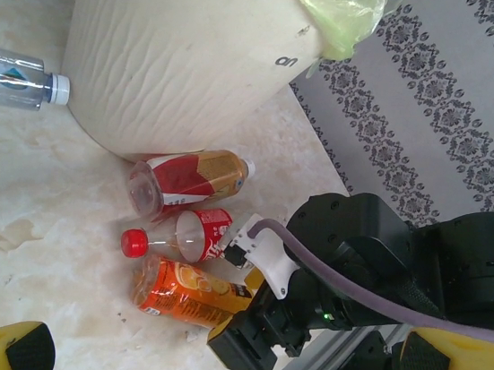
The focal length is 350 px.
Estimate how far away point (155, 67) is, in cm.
31.2
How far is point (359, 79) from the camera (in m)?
0.721
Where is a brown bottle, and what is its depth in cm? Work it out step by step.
Position in the image: (190, 179)
Edge pixels: (182, 155), (197, 201)
Apparent span = sqrt((197 - 182)**2 + (201 - 155)**2) = 48 px
Real span ~ 5.7 cm
Depth = focal length * real span / apparent span = 350 * 5.7 / 48 = 41.6 cm
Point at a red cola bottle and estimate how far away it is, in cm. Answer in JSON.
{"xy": [186, 236], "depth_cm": 40.6}
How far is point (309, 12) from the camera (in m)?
0.253
